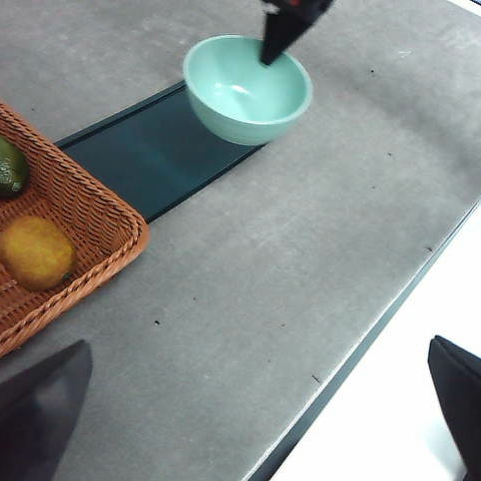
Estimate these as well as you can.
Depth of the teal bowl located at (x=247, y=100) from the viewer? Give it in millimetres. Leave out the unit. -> 555
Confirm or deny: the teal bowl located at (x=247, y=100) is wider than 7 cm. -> yes
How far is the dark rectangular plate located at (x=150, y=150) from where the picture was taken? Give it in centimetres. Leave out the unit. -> 56.6
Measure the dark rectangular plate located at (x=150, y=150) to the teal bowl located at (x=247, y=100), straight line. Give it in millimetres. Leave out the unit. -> 134
